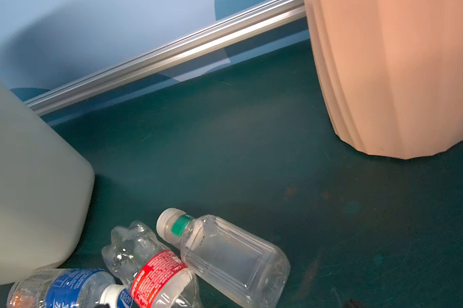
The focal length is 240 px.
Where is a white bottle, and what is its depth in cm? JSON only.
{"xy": [242, 264], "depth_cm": 21.1}
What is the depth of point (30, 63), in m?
0.508
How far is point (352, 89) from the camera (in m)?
0.211
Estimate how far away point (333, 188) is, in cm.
28.0
